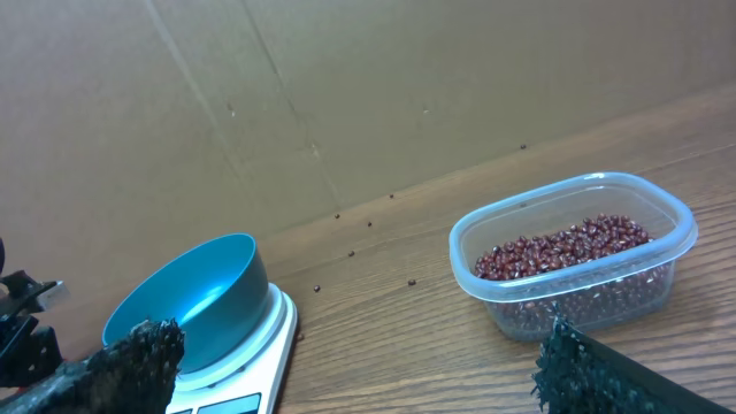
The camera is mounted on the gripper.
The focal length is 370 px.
In the gripper's forward direction, the gap from the tips to the blue bowl at 205,291 measures 300 mm.
Counting only the direction the gripper points, the white scale at 234,385 is ahead of the jaw tips by 169 mm.
In the gripper's frame, the white scale at 234,385 sits relative to its pointing line, up or down, at 222 mm down.
To grasp the white scale at 234,385, the jaws have to slide left.
